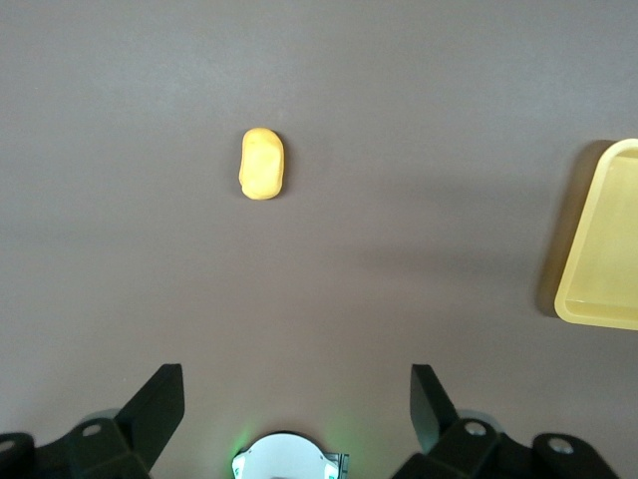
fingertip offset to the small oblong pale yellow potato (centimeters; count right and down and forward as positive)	-6.6, -15.6, 34.4
